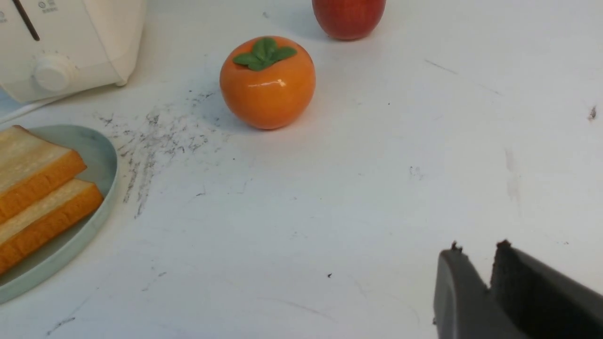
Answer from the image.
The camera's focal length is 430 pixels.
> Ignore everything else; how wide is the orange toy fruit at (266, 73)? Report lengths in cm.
Approximately 8.2 centimeters
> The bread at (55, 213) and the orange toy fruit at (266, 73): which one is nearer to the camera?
The bread
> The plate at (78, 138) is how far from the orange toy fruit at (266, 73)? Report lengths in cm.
Approximately 18.6 centimeters
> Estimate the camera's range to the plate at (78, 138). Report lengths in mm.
Approximately 387 millimeters
